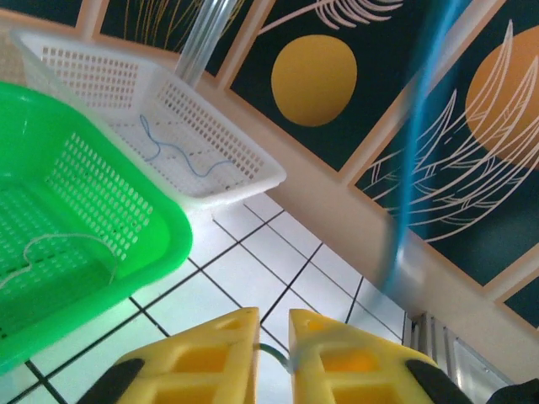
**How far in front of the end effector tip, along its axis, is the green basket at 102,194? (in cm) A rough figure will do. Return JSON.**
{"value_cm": 25}

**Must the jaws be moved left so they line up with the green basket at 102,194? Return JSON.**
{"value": true}

